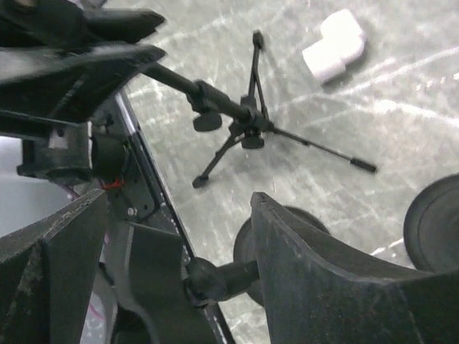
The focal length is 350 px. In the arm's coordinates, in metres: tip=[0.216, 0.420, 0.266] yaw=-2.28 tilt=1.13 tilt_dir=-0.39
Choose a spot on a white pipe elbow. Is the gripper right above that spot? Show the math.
White pipe elbow: at (337, 49)
Going straight down, the gripper lands at: (328, 206)
Offset right in the image ≈ 0.026 m
Offset up in the image ≈ 0.146 m
Image right, in the arm's axes = (cos(yaw), sin(yaw)) = (cos(-2.28), sin(-2.28)) = (-0.651, -0.759)
Image up, in the arm's axes = (-sin(yaw), cos(yaw)) = (0.759, -0.651)
Move = offset right * image right + offset up * image up = 0.026 * (-0.651, -0.759) + 0.146 * (0.759, -0.651) = (0.094, -0.115) m
Target = tip + move = (0.216, 0.420) + (0.094, -0.115) = (0.310, 0.305) m
Length of the move = sqrt(0.094^2 + (-0.115)^2) = 0.149 m
Lined up (within 0.02 m)? 0.149 >= 0.02, so no
